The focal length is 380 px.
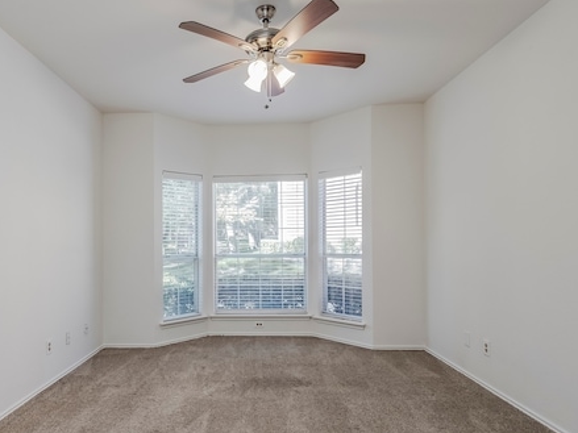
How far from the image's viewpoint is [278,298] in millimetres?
4782

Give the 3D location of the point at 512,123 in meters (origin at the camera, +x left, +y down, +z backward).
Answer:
(-1.60, -0.66, -2.91)

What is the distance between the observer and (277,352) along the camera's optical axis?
404 cm

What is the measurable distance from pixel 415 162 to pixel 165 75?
278 centimetres

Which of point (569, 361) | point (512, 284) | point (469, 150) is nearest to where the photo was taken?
point (569, 361)

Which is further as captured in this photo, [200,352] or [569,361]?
[200,352]

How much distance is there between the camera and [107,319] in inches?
162

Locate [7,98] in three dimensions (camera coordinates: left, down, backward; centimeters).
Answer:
(203, -85, -257)

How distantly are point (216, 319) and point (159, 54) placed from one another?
311cm

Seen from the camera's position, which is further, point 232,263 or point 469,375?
point 232,263

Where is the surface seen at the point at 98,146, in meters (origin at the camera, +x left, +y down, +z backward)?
(2.18, -0.79, -4.12)

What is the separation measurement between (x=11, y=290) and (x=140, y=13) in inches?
83.1

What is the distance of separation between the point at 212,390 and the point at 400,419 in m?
1.43

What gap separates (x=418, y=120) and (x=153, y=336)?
3844mm

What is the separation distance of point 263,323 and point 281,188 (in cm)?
173

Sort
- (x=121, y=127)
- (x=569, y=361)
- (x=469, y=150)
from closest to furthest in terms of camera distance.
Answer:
(x=569, y=361) < (x=469, y=150) < (x=121, y=127)

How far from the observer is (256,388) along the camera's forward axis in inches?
118

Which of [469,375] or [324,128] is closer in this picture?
[469,375]

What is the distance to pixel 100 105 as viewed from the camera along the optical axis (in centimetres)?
401

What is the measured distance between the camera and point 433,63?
11.1 feet

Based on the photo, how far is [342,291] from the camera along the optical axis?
14.9 ft

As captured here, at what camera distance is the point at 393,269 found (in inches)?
168

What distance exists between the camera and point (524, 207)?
2763mm
